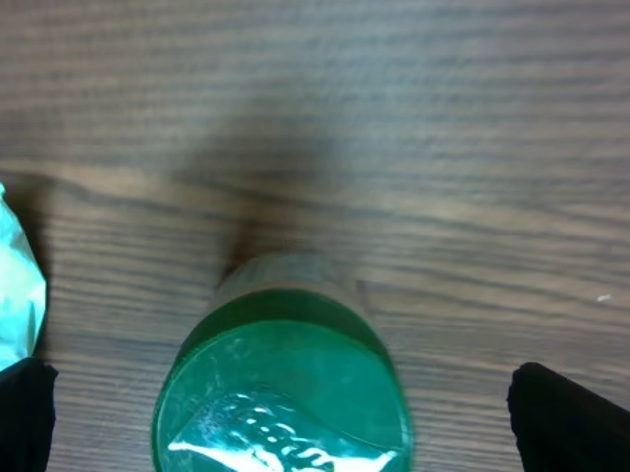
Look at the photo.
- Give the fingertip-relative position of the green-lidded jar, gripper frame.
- Left by 0.002 metres, down by 0.005 metres and forward by 0.000 metres.
